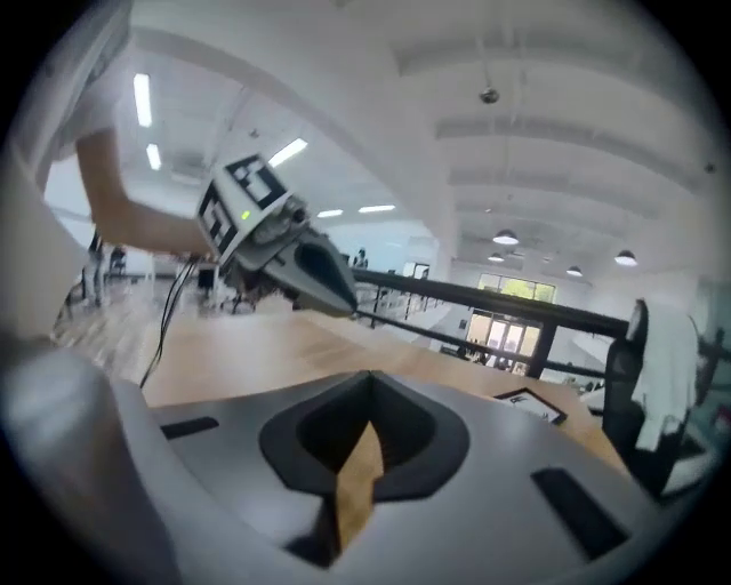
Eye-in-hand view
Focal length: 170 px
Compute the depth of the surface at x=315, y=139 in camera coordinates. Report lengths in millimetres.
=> ~2782 millimetres
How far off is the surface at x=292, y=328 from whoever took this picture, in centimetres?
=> ~63.9 centimetres
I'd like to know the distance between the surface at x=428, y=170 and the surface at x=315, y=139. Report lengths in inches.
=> ~92.6 inches
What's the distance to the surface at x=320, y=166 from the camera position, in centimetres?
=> ~378.6 centimetres
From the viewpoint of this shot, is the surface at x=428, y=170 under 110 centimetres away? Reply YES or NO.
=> NO
